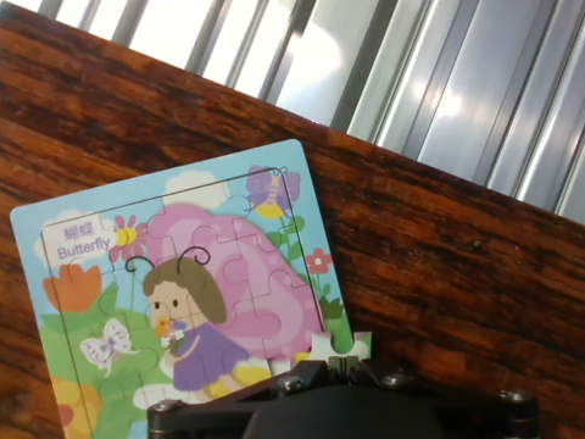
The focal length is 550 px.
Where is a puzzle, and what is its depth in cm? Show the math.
Location: (177, 262)
Endpoints: (39, 332), (330, 258)
Span in pixels = √((330 − 39)² + (332 − 258)²) = 300 px
Physical span ≈ 14.4 cm
Distance from the camera = focal length × physical span ÷ span in pixels = 550 × 14.4 ÷ 300 = 26.4 cm
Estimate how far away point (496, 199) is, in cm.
28.4
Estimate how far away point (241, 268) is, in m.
0.272
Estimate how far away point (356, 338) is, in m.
0.272
